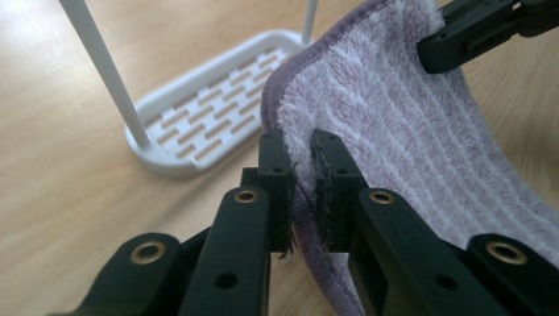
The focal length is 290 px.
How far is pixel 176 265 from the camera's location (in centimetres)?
6.0

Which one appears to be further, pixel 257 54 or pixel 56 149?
pixel 257 54

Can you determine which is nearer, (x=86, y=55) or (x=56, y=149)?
(x=56, y=149)

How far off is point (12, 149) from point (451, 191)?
11.13 inches

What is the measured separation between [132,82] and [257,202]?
7.67 inches

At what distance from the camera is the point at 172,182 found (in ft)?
0.585

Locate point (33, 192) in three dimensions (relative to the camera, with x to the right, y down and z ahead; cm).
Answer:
(-14.3, 2.0, 16.5)

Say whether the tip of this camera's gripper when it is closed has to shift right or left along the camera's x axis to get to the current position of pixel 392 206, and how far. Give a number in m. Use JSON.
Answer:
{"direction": "right", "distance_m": 0.018}

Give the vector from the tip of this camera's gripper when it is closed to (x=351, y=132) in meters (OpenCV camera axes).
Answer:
(0.027, -0.015, 0.034)

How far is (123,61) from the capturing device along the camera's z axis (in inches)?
9.08

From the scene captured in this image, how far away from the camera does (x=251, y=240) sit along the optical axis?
62 mm

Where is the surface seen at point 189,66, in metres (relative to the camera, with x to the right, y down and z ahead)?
(-0.074, -0.076, 0.235)

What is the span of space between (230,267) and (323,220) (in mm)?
43

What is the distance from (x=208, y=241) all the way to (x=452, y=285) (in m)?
0.049

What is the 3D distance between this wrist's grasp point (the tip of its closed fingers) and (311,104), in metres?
0.031

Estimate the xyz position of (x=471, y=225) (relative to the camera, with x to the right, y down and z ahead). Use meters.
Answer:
(0.124, 0.044, 0.184)

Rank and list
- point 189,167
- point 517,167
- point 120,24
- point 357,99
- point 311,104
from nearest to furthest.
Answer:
point 311,104, point 357,99, point 189,167, point 517,167, point 120,24

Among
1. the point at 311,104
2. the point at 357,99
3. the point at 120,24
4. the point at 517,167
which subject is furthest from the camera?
the point at 120,24

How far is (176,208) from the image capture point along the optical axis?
17.0 centimetres

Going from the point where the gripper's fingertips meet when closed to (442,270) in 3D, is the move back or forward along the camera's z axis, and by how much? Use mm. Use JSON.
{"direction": "back", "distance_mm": 57}

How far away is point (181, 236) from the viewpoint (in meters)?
0.161

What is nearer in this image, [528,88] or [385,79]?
[385,79]

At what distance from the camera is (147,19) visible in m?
0.263

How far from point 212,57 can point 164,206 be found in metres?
0.138

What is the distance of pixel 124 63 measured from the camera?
0.229m

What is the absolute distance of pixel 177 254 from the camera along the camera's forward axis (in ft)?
0.200

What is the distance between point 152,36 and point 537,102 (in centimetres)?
35.5
